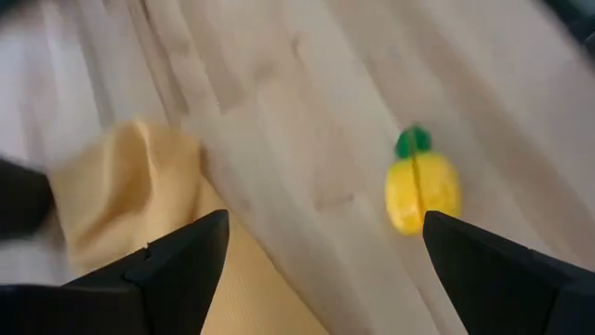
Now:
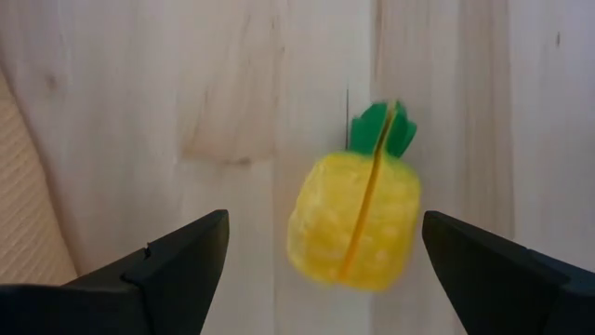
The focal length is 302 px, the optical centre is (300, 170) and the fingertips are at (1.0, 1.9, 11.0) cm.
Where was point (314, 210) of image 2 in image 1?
[394, 195]
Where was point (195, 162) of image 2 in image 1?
[326, 210]
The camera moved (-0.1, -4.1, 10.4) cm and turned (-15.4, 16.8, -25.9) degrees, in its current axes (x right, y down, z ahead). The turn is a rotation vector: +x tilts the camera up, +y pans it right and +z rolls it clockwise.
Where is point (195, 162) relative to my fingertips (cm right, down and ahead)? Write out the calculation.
Match in image 1: (326, 210)
Lens distortion: small
Without the rotation = (326, 210) rotated by (15.4, -16.8, 25.9) degrees = (237, 118)
Disparity in y = 118 - 162 = -44 px
Pixels from centre = 118 - 170 = -52 px
Depth = (focal length * move down - pixels from centre * move ahead) / disparity = (302 * (-4.1) - (-52) * 10.4) / (-44) = (-1238.2 - (-540.8)) / (-44) = -697.4 / (-44) = 15.8 cm
Right of the camera = (x - centre x) * depth / focal length = (195 - 300) * 15.8 / 302 = -5.5 cm
Down from the camera = (y - centre y) * depth / focal length = (162 - 170) * 15.8 / 302 = -0.4 cm
Offset = (right, down, depth) - fingertips = (-5.5, -0.4, 15.8) - (1.0, 1.9, 11.0) = (-6.5, -2.3, 4.8) cm
Would closing now pinch that exact spot? no
